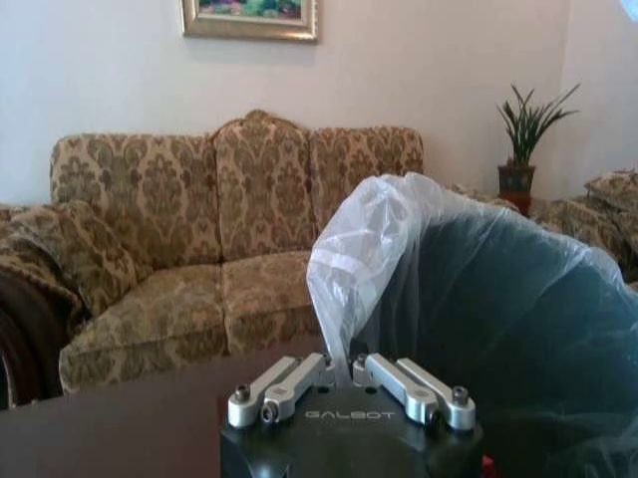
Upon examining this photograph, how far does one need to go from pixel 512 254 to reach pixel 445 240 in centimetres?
5.7

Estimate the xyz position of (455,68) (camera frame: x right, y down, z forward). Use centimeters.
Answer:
(100.0, -96.4, 241.4)

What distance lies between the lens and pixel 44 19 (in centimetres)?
164.5

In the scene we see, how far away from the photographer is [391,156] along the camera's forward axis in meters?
1.990

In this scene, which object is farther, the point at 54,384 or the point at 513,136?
the point at 513,136

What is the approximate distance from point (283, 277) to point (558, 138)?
281.5 centimetres

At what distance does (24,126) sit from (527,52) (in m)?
3.418

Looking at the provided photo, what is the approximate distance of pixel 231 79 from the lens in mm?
1961

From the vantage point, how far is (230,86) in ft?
6.444

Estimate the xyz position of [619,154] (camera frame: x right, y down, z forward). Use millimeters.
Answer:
(2313, -491, 2488)

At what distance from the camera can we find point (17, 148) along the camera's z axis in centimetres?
169.0

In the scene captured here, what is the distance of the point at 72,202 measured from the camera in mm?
1393

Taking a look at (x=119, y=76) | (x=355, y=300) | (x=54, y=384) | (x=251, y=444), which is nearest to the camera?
(x=251, y=444)

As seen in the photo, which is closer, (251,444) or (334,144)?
(251,444)

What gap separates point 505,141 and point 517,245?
2.823m

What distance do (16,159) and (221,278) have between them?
4.016 feet

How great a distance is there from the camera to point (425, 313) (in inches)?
10.49

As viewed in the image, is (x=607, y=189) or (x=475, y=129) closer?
(x=607, y=189)

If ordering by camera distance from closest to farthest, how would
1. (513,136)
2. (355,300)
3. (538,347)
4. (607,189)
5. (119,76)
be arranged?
(355,300), (538,347), (607,189), (119,76), (513,136)

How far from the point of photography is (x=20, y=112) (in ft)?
5.484

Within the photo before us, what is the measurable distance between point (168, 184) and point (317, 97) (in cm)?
102.4

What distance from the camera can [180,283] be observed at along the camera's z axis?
1.416 metres

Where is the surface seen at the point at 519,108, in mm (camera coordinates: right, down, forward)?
(1619, -806, 2622)
